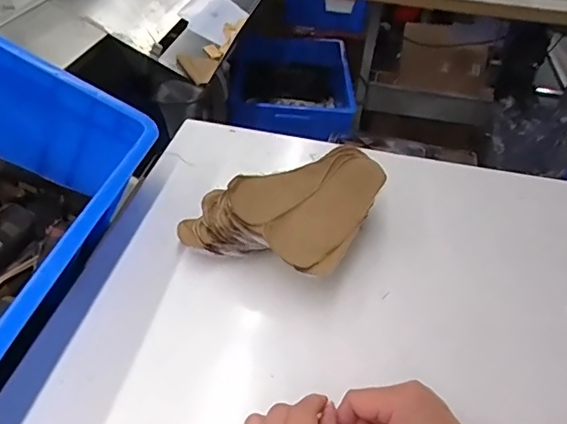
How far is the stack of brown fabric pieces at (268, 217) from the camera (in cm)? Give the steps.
Edge pixels: (177, 237), (386, 177)
True size ≈ 25.2 cm
Size in the image = √((386 − 177)² + (237 − 177)²) = 217 px
Focal length ≈ 510 px
Distance from the camera = focal length × true size ÷ size in the image = 510 × 25.2 ÷ 217 = 59.2 cm
